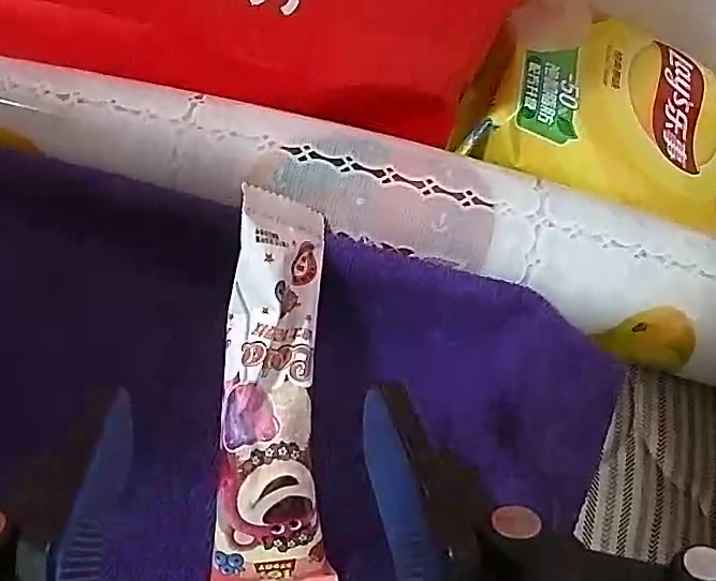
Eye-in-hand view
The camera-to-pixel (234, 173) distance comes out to 8 inches.
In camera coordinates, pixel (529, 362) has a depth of 8 inches.
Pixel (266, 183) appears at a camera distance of 8 inches.
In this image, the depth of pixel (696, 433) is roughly 10 inches.
